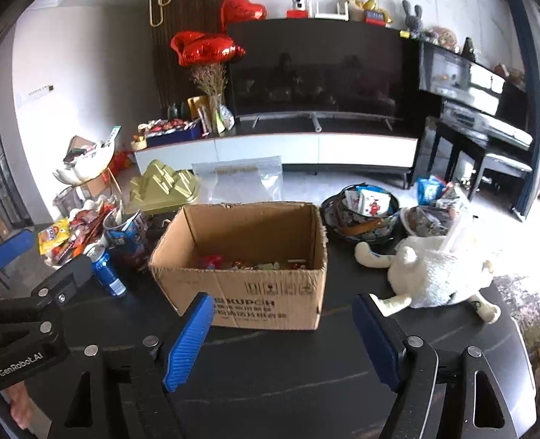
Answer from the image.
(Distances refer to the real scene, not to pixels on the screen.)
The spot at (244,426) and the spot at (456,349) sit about 37 cm from each other.
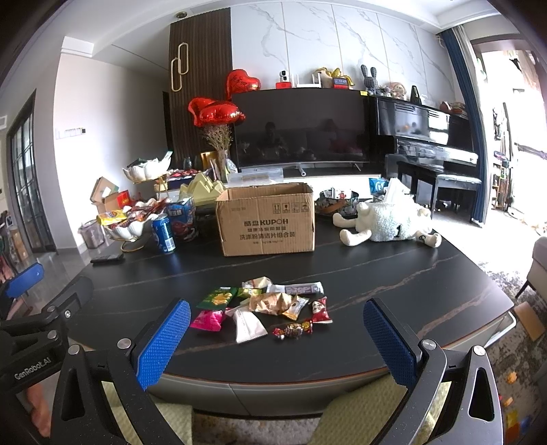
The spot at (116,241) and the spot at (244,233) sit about 61 cm from each other.
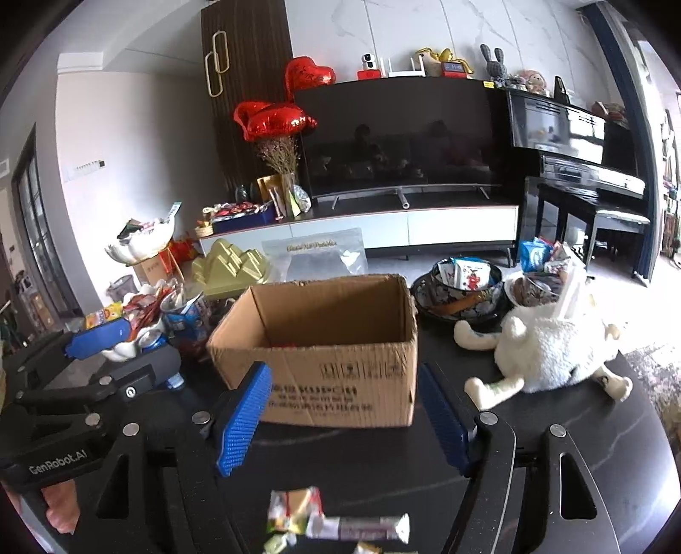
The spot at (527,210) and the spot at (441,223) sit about 56 cm from each other.
